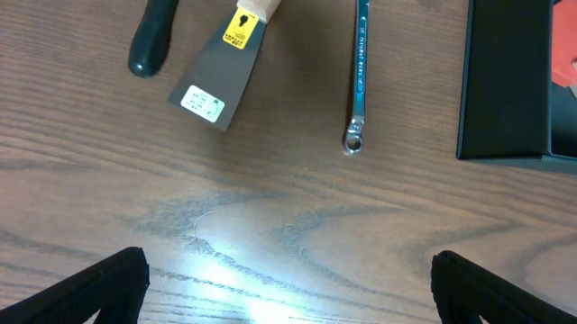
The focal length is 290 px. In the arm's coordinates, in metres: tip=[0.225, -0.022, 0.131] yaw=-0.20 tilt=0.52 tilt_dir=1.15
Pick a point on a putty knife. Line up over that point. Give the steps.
Putty knife: pixel (207, 93)
Going straight down, the gripper lands at: (268, 213)
Gap right in the image ≈ -0.049 m
Gap up in the image ≈ 0.094 m
Image right, in the arm's axes = (cos(yaw), sin(yaw)) = (cos(-0.20), sin(-0.20)) = (0.980, -0.199)
Image up, in the arm's axes = (-sin(yaw), cos(yaw)) = (0.199, 0.980)
Move = gap right × image right + gap up × image up = -0.049 × (0.980, -0.199) + 0.094 × (0.199, 0.980) = (-0.029, 0.102) m
Target = tip + move = (0.225, -0.022) + (-0.029, 0.102) = (0.196, 0.080) m
Distance to move = √((-0.029)² + 0.102²) = 0.106 m
Lined up to begin with (within 0.02 m)? 0.106 ≥ 0.02, so no
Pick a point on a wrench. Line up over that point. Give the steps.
Wrench: pixel (353, 135)
Going straight down, the gripper lands at: (268, 213)
Gap right in the image ≈ 0.069 m
Gap up in the image ≈ 0.064 m
Image right, in the arm's axes = (cos(yaw), sin(yaw)) = (cos(-0.20), sin(-0.20)) = (0.980, -0.199)
Image up, in the arm's axes = (-sin(yaw), cos(yaw)) = (0.199, 0.980)
Move = gap right × image right + gap up × image up = 0.069 × (0.980, -0.199) + 0.064 × (0.199, 0.980) = (0.080, 0.049) m
Target = tip + move = (0.225, -0.022) + (0.080, 0.049) = (0.305, 0.027) m
Distance to move = √(0.080² + 0.049²) = 0.094 m
Lined up to begin with (within 0.02 m)? 0.094 ≥ 0.02, so no
